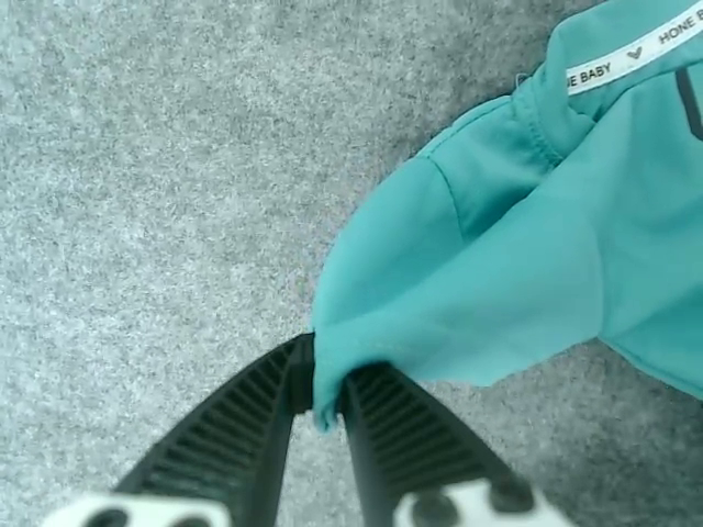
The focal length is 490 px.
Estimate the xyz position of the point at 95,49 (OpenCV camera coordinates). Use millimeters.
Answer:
(-107, -90, 209)

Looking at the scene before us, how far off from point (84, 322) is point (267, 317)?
0.09 m

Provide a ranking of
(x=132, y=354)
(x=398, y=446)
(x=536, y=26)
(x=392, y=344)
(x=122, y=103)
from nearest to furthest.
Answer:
(x=398, y=446) < (x=392, y=344) < (x=536, y=26) < (x=122, y=103) < (x=132, y=354)

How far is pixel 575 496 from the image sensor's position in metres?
0.23

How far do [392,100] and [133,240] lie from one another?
0.13 m

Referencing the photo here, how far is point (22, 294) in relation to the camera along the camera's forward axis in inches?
9.23

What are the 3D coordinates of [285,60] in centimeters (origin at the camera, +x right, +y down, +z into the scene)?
(-2.6, -8.3, 20.3)

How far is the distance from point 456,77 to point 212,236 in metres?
0.12

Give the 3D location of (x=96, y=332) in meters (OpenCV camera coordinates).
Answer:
(-0.119, 0.032, 0.235)

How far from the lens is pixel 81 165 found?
220mm

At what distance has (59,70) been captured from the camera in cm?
21.2

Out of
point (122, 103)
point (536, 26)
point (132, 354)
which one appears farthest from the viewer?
point (132, 354)

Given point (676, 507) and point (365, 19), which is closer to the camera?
point (365, 19)

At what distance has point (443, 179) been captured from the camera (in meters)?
0.18

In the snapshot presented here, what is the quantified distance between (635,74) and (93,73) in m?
0.21

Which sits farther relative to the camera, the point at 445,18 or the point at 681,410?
the point at 681,410

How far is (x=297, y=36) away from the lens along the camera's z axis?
201 millimetres

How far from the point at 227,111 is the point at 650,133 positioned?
0.16 m

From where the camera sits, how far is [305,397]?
11.9cm

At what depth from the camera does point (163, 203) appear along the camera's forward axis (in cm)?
22.0

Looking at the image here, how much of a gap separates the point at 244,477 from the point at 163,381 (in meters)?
0.17

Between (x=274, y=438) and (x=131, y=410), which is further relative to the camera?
(x=131, y=410)

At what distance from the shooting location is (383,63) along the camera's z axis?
19.9cm
